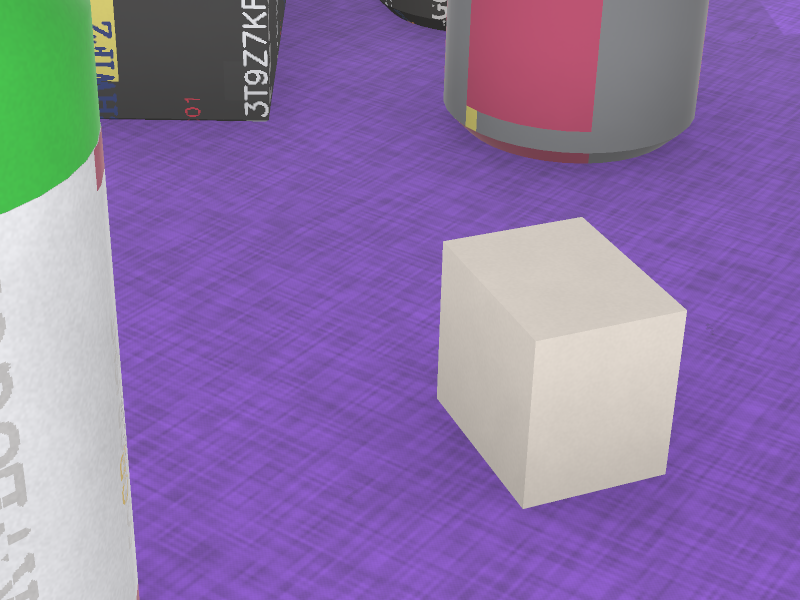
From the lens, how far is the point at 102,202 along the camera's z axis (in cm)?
20.9

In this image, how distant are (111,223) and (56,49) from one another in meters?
0.228

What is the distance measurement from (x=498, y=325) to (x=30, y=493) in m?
0.121

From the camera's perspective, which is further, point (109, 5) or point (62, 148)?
point (109, 5)

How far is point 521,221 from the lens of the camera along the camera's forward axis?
0.418m

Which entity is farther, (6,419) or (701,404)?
(701,404)

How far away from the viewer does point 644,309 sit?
30.0 centimetres

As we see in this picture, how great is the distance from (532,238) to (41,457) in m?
0.145

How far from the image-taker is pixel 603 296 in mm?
304

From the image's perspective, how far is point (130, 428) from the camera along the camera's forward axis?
0.330 meters

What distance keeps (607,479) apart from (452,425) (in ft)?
0.124

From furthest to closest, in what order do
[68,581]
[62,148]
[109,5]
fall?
[109,5], [68,581], [62,148]

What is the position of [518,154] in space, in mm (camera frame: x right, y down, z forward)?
(35, -43, 454)

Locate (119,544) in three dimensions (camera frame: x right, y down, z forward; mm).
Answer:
(-42, 36, 231)

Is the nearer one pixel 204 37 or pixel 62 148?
pixel 62 148

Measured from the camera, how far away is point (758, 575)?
0.959 feet

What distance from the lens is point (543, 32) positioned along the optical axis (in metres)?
0.427

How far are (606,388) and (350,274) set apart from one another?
0.106 m

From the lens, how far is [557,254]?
319mm

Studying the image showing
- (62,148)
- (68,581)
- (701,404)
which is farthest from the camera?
(701,404)

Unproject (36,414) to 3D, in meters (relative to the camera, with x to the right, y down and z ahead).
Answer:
(-0.048, 0.015, 0.202)

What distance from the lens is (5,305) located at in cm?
19.2

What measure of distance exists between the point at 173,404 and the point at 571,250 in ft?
0.305
